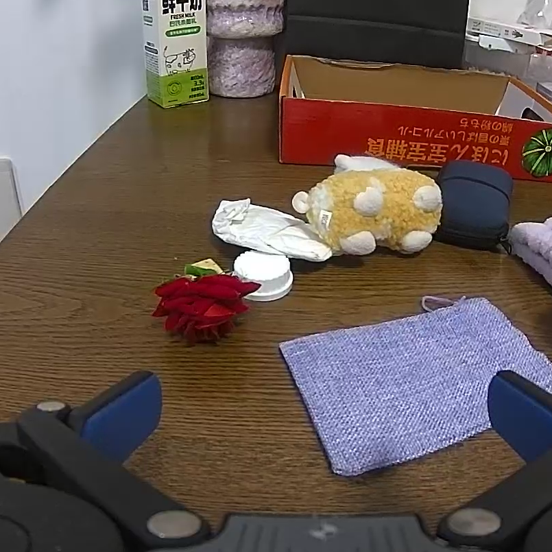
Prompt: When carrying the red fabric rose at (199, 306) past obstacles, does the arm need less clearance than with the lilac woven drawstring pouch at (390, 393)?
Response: yes

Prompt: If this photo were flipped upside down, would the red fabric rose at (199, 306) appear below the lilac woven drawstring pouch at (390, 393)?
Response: yes

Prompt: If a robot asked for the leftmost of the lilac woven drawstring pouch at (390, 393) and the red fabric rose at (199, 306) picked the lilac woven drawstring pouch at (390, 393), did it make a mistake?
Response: yes

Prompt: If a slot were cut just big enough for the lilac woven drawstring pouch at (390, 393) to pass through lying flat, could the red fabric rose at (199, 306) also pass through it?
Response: yes

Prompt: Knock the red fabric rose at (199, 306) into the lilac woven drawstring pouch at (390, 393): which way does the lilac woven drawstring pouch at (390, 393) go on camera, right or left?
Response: right

